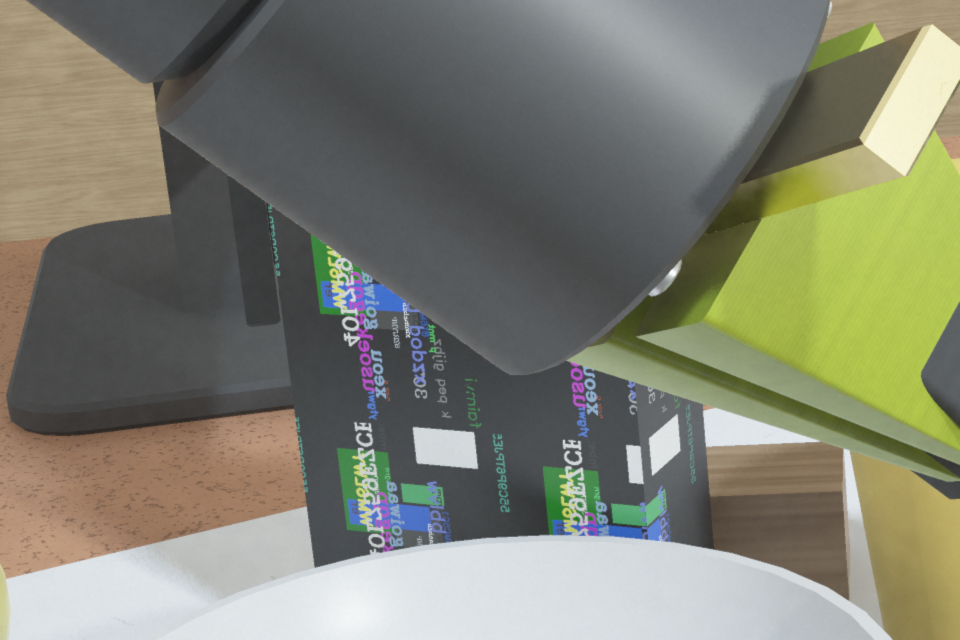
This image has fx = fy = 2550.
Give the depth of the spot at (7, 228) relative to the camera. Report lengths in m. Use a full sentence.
The distance between the lens and the spot at (7, 228) is 2.926 m.
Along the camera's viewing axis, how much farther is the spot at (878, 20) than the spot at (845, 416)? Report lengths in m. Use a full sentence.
Behind the spot at (845, 416), at a greater camera distance, sits the spot at (878, 20), by 2.550 m.
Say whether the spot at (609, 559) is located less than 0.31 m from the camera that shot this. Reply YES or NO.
NO
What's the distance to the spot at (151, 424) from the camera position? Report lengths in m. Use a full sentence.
The depth of the spot at (151, 424) is 0.764 m.
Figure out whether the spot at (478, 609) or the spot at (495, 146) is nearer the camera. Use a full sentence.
Comparing how far the spot at (495, 146) and the spot at (478, 609) are from the camera, the nearer is the spot at (495, 146).
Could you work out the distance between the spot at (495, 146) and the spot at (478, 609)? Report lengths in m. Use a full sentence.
Measured in 3D, the distance from the spot at (495, 146) to the spot at (478, 609) is 0.296 m.
